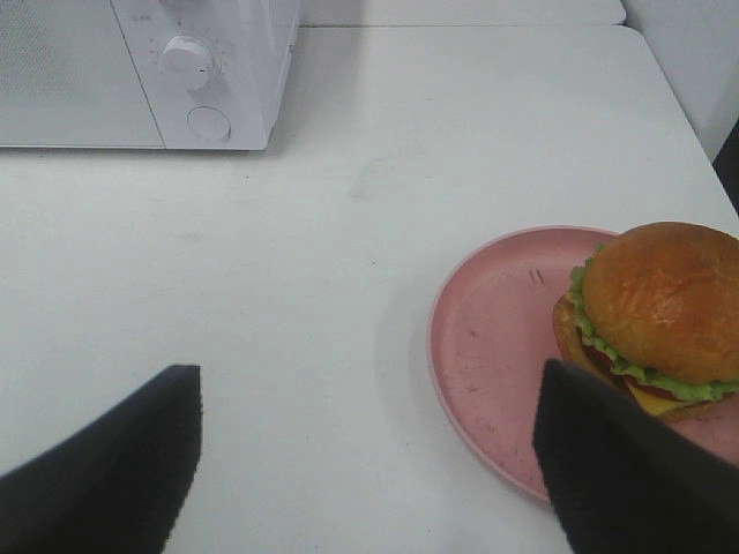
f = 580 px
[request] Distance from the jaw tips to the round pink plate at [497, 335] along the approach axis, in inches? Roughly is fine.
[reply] Approx. 10 in.
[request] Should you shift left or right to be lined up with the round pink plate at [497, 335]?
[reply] Right.
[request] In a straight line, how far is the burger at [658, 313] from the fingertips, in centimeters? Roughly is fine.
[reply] Approx. 24 cm.
